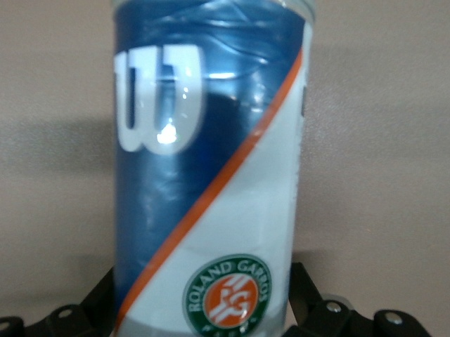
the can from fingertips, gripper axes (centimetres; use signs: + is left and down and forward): [-1, -10, -7]
